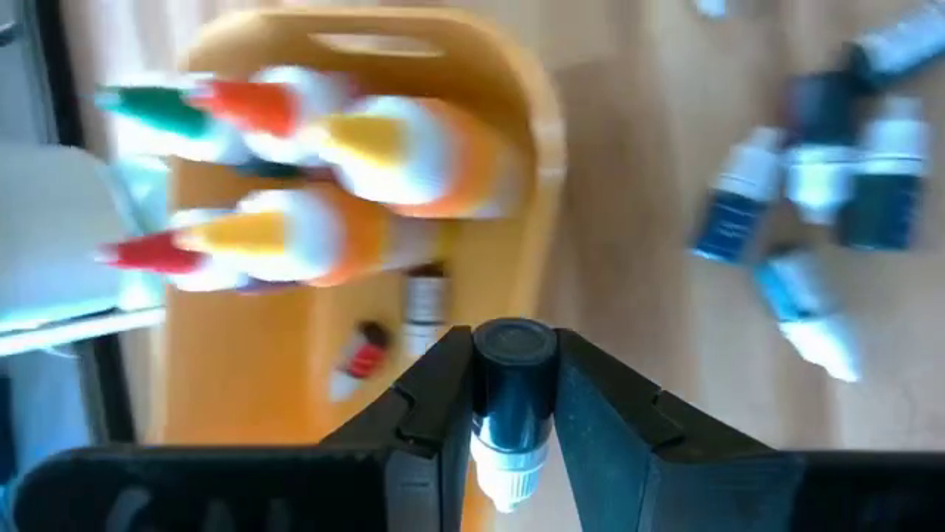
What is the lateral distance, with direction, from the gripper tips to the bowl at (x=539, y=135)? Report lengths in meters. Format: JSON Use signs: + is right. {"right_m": 0.007}
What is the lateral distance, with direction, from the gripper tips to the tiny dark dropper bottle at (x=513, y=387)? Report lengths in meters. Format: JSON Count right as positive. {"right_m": -0.003}
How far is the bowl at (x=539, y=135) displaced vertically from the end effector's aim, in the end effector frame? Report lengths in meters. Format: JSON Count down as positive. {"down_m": -0.045}
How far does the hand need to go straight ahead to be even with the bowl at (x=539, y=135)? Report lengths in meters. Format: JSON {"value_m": 0.039}
